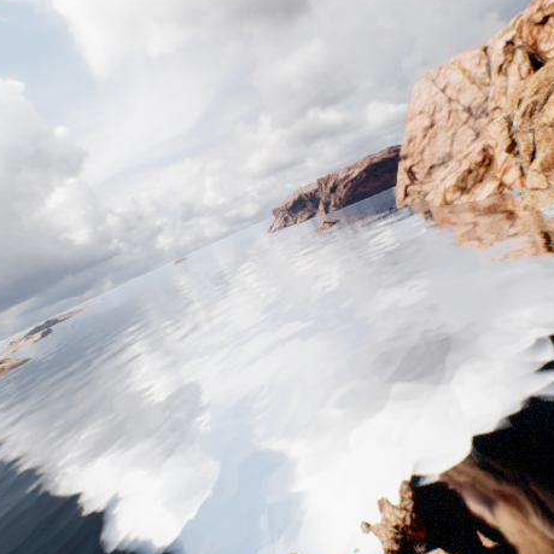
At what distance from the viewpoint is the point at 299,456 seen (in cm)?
2233

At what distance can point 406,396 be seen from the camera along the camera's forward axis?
23.0 meters

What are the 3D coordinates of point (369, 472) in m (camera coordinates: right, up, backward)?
(4.34, -8.96, -19.00)

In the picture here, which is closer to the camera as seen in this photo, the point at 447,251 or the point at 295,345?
the point at 295,345

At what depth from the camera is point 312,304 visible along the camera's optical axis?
48.2 metres

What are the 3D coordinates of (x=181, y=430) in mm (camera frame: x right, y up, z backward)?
(-7471, -11838, -31848)

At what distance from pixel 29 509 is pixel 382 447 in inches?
1076

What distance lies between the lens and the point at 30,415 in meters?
57.6

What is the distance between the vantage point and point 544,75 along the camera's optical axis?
44.7 m

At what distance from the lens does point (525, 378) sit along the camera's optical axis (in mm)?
20025

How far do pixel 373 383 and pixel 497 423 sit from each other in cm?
850

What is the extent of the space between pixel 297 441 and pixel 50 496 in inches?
831

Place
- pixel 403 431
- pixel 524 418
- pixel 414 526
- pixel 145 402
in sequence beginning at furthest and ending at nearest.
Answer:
pixel 145 402 → pixel 403 431 → pixel 524 418 → pixel 414 526

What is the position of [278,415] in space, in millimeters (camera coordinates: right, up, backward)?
(106, -9270, -27432)

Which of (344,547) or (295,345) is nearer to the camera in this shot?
(344,547)

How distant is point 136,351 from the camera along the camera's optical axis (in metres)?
67.4

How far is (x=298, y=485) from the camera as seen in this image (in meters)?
20.3

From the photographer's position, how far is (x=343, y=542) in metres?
16.3

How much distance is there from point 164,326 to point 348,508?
66078 mm

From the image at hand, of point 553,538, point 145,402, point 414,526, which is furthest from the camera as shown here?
point 145,402

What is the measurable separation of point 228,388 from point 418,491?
69.4 ft

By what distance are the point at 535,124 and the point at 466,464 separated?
43.4m

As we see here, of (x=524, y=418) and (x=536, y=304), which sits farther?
(x=536, y=304)
